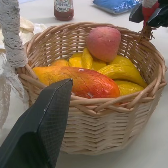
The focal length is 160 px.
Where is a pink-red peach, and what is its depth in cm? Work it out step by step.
Pixel: (103, 43)
Endpoints: (86, 37), (119, 48)
Apparent size = √((119 - 86)² + (48 - 37)²) = 35 px
Real size ≈ 6.0 cm
Distance from the camera = focal length · real size / apparent size = 160 · 6.0 / 35 = 27.4 cm
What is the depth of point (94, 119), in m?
0.146
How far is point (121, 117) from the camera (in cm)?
15.1
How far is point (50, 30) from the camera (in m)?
0.243
